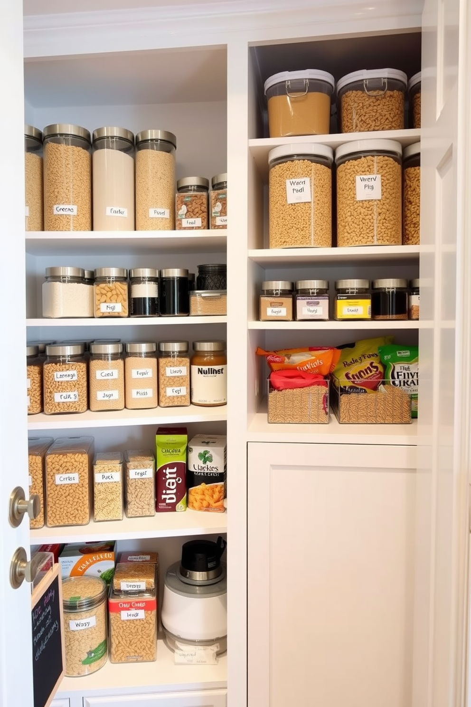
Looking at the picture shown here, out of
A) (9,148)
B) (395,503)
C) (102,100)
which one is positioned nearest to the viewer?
(9,148)

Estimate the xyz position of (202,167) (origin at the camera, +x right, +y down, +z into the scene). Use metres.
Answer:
(-0.12, -0.64, 1.66)

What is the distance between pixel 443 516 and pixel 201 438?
79cm

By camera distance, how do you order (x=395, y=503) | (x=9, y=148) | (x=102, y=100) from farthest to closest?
(x=102, y=100)
(x=395, y=503)
(x=9, y=148)

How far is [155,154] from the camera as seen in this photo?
1357 millimetres

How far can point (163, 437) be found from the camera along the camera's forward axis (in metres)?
1.47

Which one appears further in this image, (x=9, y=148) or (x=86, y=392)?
(x=86, y=392)

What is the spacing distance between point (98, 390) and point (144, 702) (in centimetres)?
91

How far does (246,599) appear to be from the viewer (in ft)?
4.23

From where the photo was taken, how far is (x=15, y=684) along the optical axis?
81 cm

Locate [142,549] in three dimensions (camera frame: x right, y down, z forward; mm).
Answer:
(-335, 702, 1718)

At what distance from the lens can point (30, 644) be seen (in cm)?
88

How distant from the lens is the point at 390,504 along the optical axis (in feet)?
4.02

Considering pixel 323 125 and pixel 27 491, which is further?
pixel 323 125

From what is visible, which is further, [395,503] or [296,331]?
[296,331]

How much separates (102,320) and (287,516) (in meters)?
0.74

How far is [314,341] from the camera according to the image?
5.42ft

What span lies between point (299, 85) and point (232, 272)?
0.51 m

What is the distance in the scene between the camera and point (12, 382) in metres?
0.81

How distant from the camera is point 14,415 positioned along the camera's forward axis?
2.69 feet

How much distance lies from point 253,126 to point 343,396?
799 millimetres

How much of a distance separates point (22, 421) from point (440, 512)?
2.74ft

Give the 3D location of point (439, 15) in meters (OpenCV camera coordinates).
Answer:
(0.41, -0.68, 0.96)
